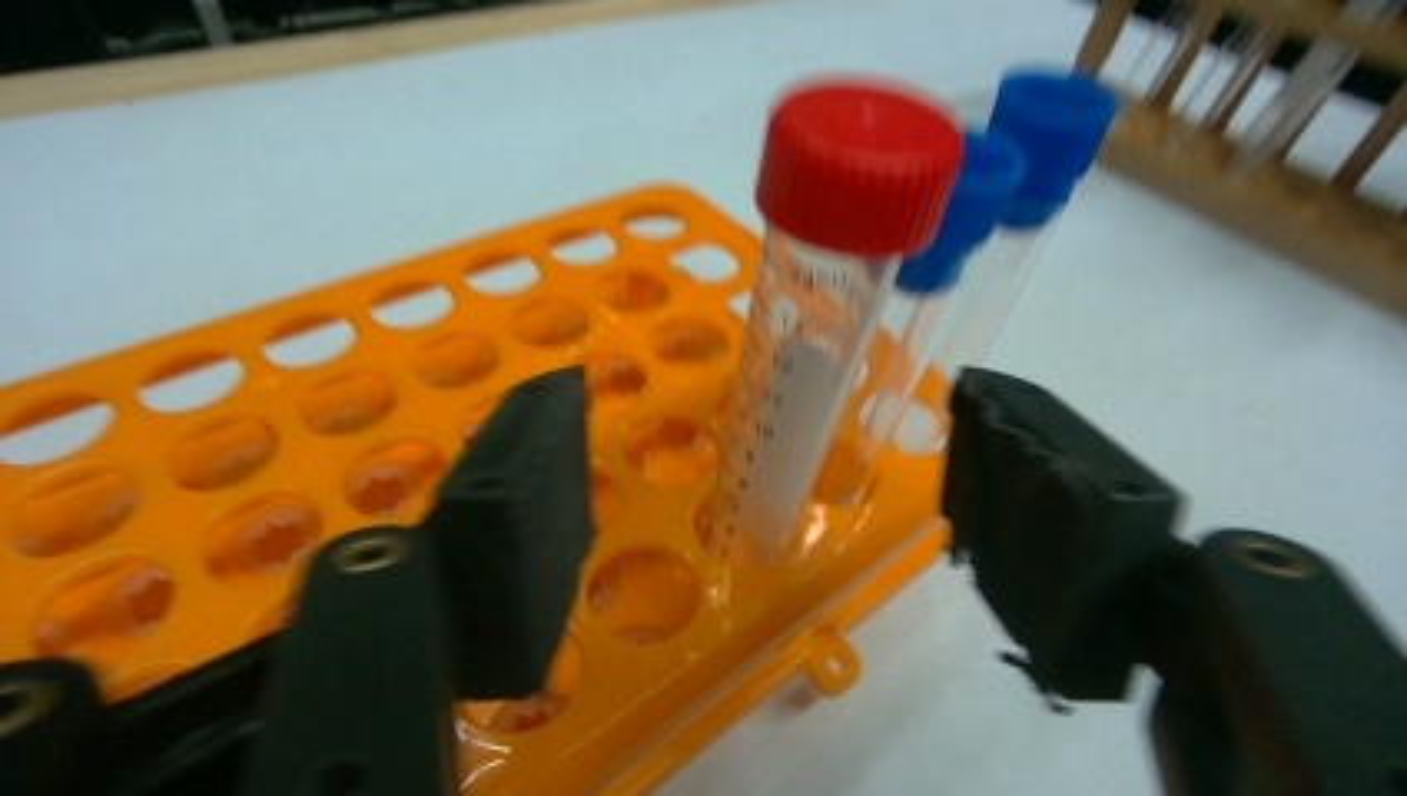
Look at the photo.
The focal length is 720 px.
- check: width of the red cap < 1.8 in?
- yes
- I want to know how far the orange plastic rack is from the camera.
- approx. 5.4 in
